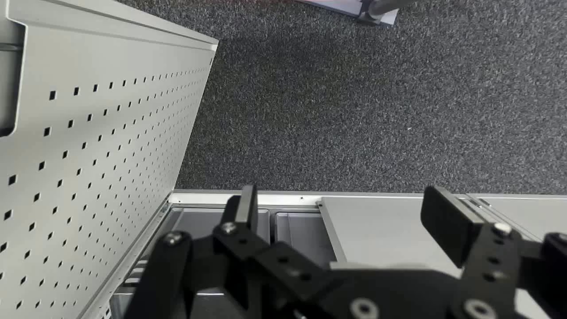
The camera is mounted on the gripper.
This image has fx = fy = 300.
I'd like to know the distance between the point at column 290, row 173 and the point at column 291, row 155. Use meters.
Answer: 0.08 m
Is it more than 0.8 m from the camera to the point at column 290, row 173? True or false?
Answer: true
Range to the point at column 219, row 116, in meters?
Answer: 1.20 m
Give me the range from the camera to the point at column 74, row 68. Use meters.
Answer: 0.31 m
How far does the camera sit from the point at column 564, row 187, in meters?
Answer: 1.36 m
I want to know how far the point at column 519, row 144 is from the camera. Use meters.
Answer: 1.29 m
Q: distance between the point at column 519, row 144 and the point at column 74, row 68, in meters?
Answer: 1.57 m
